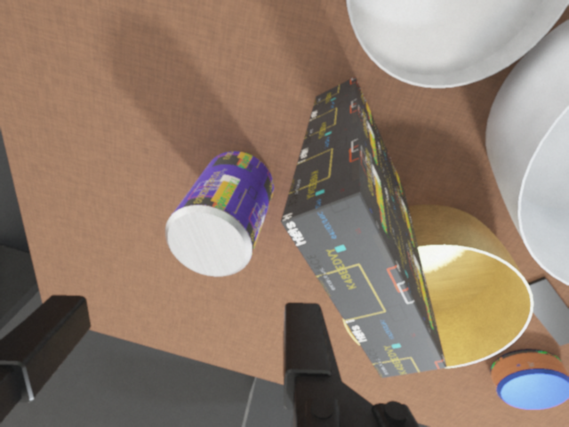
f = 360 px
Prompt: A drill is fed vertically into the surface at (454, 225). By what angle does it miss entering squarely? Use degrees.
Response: 87

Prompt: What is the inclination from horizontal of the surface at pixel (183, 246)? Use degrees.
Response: 0

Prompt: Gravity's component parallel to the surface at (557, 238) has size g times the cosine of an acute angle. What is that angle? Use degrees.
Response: 6

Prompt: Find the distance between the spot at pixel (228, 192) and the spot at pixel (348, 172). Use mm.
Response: 151

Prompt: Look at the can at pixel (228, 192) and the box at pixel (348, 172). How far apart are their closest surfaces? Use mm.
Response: 75

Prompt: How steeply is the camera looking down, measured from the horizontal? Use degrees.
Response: 55

